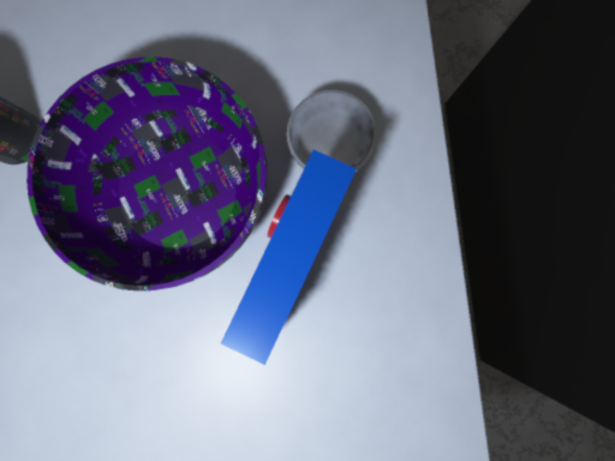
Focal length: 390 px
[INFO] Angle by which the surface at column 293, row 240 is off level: 0°
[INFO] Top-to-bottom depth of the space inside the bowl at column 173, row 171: 0.088 m
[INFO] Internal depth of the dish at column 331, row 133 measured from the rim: 0.032 m
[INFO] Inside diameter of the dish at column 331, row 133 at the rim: 0.091 m
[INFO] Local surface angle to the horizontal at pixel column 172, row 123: 43°
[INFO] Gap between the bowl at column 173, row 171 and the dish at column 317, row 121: 0.033 m
